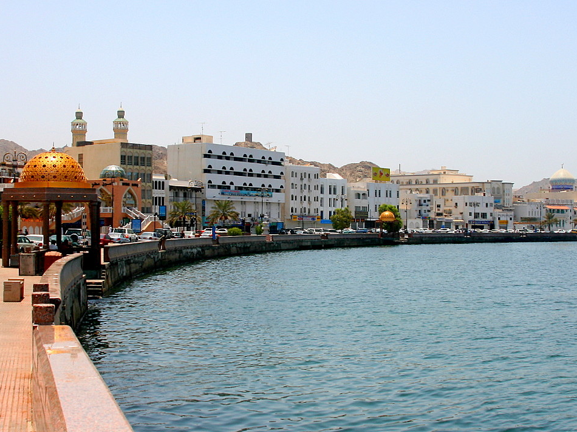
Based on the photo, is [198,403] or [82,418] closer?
[82,418]

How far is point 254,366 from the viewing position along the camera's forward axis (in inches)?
821

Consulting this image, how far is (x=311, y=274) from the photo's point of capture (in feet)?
191

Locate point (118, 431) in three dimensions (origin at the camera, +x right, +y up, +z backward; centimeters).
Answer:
(-152, -193, -640)

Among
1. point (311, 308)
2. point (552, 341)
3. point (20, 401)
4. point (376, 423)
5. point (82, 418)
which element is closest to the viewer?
point (82, 418)

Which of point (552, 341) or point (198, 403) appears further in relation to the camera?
point (552, 341)

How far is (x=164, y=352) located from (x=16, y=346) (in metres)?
7.41

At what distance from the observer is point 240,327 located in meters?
28.1

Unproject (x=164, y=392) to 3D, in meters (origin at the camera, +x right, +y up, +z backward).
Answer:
(-3.05, -4.35, -17.58)

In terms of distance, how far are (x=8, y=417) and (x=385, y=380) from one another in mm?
11314

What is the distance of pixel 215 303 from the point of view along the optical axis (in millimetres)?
36266

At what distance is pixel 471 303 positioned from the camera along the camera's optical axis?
38.9 m

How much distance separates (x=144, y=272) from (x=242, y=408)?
38469 millimetres

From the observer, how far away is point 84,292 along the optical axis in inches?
1222

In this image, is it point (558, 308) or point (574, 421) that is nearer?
point (574, 421)

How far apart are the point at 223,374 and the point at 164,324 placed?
9235 mm

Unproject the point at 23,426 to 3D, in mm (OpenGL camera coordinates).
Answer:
(-3800, -3026, -10247)

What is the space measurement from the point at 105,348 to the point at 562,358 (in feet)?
48.4

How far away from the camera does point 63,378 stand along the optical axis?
8.78 metres

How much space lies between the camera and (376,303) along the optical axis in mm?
38234

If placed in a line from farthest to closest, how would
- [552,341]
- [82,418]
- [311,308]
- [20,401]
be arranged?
[311,308], [552,341], [20,401], [82,418]

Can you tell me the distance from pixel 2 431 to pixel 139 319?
1975 cm

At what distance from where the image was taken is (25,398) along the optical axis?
11.6 m
